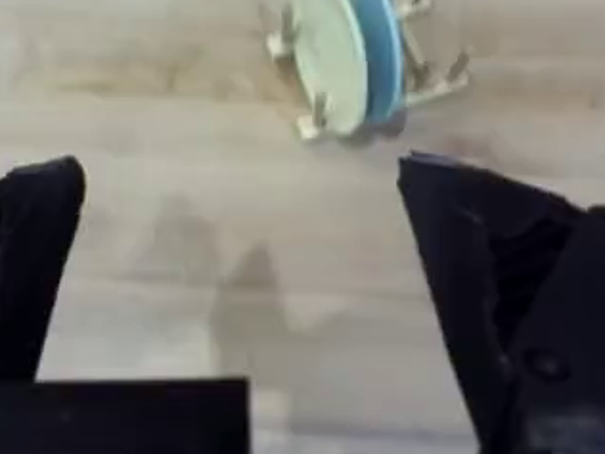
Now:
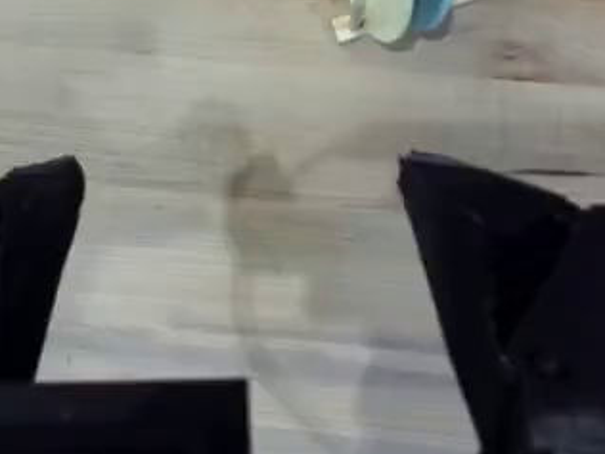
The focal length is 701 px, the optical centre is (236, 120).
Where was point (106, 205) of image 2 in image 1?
[84, 297]
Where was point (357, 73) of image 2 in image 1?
[320, 170]
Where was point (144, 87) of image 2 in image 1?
[121, 185]
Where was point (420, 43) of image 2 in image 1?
[378, 142]
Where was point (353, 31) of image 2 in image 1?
[315, 128]
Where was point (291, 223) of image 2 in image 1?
[263, 314]
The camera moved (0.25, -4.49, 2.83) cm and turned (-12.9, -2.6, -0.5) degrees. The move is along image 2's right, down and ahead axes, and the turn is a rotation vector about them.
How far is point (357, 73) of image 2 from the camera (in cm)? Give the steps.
Same point in image 1: (320, 170)
Lens distortion: small
Without the rotation = (320, 170) rotated by (12.9, 2.6, 0.5) degrees = (354, 12)
Shift in y = 12 - 73 = -61 px
Pixels from centre = 12 - 120 = -108 px
Depth = (focal length * move down - pixels from centre * move ahead) / shift = (701 * (-4.49) - (-108) * 2.83) / (-61) = (-3147.49 - (-305.64)) / (-61) = -2841.85 / (-61) = 46.6 cm
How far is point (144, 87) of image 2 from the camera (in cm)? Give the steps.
Same point in image 1: (121, 185)
Lens distortion: small
Without the rotation = (121, 185) rotated by (12.9, 2.6, 0.5) degrees = (153, 26)
Shift in y = 26 - 87 = -61 px
Pixels from centre = 26 - 120 = -94 px
Depth = (focal length * move down - pixels from centre * move ahead) / shift = (701 * (-4.49) - (-94) * 2.83) / (-61) = (-3147.49 - (-266.02)) / (-61) = -2881.47 / (-61) = 47.2 cm
